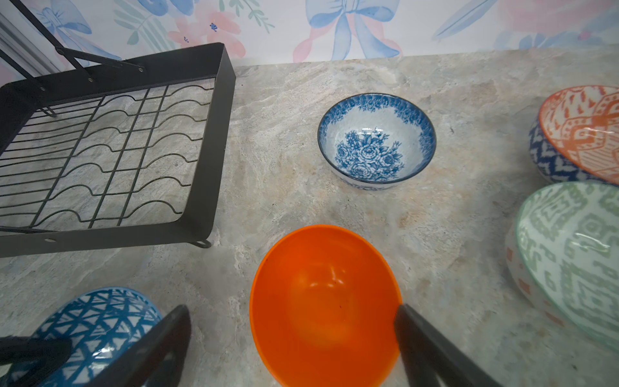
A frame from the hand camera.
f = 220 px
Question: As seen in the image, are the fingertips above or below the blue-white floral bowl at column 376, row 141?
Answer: Below

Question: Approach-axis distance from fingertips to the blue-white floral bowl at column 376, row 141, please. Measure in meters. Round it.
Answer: 0.21 meters

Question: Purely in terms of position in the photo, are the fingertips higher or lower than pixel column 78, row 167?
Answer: Lower

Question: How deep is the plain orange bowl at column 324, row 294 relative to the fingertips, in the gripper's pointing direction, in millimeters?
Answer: 81 millimeters

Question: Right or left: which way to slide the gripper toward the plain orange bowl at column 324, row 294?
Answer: Right

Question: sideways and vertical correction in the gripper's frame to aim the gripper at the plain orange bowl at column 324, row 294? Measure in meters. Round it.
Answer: Right 0.03 meters, then down 0.08 meters

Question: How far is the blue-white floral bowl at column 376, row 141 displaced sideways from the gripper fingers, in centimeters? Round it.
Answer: Right 11 centimeters

